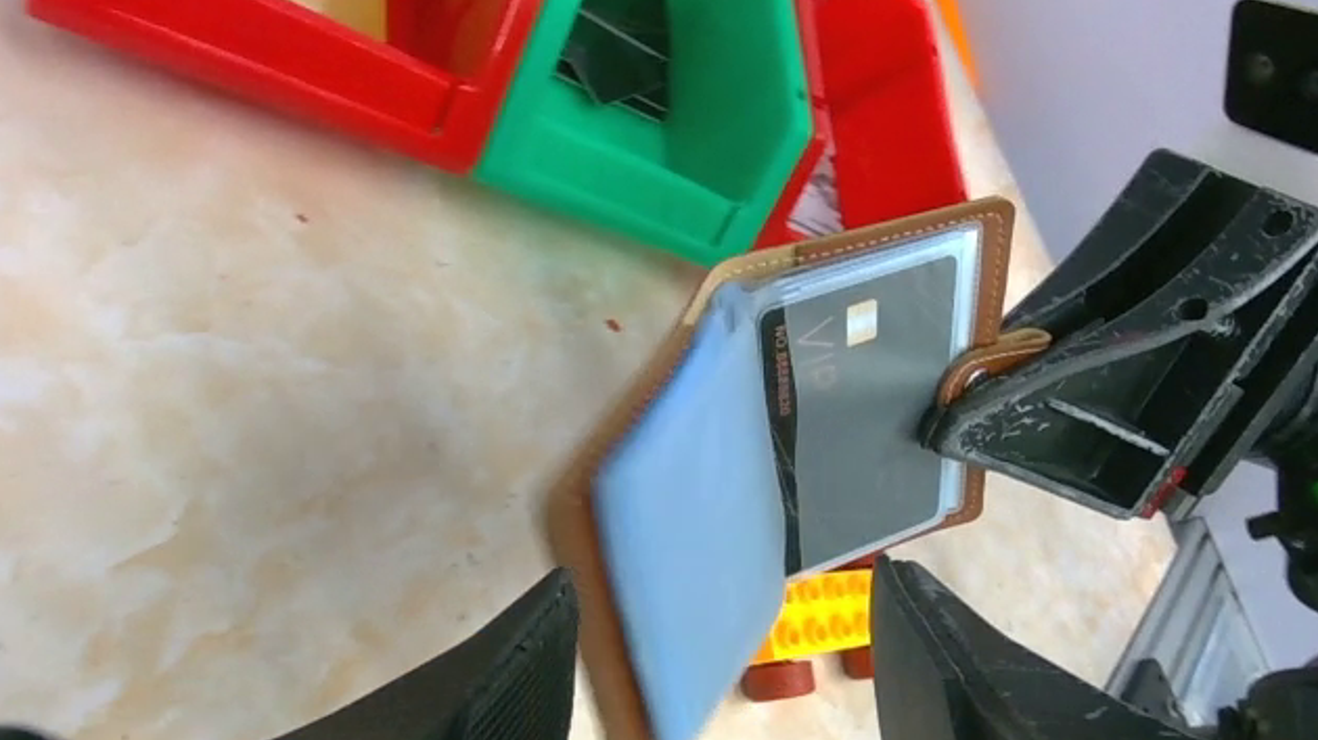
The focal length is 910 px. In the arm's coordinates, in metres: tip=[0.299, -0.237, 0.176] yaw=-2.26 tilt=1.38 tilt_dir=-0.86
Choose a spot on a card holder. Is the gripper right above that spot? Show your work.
Card holder: pixel (670, 582)
Going straight down, the gripper lands at: (666, 608)
Gap right in the image ≈ 0.001 m
Gap up in the image ≈ 0.006 m
Image right, in the arm's axes = (cos(yaw), sin(yaw)) = (cos(-2.26), sin(-2.26)) = (-0.636, -0.772)
Image up, in the arm's axes = (-sin(yaw), cos(yaw)) = (0.772, -0.636)
Move = gap right * image right + gap up * image up = 0.001 * (-0.636, -0.772) + 0.006 * (0.772, -0.636) = (0.004, -0.005) m
New position = tip + move = (0.299, -0.237) + (0.004, -0.005) = (0.303, -0.242) m
Length of the move = sqrt(0.004^2 + (-0.005)^2) = 0.006 m
Lined up (within 0.02 m)? 0.006 < 0.02, so yes
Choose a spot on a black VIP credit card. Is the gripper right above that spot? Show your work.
Black VIP credit card: pixel (862, 339)
Going straight down, the gripper lands at: (666, 608)
Gap right in the image ≈ 0.045 m
Gap up in the image ≈ 0.071 m
Image right, in the arm's axes = (cos(yaw), sin(yaw)) = (cos(-2.26), sin(-2.26)) = (-0.636, -0.772)
Image up, in the arm's axes = (-sin(yaw), cos(yaw)) = (0.772, -0.636)
Move = gap right * image right + gap up * image up = 0.045 * (-0.636, -0.772) + 0.071 * (0.772, -0.636) = (0.026, -0.080) m
New position = tip + move = (0.299, -0.237) + (0.026, -0.080) = (0.325, -0.317) m
Length of the move = sqrt(0.026^2 + (-0.080)^2) = 0.084 m
Lined up (within 0.02 m)? 0.084 >= 0.02, so no
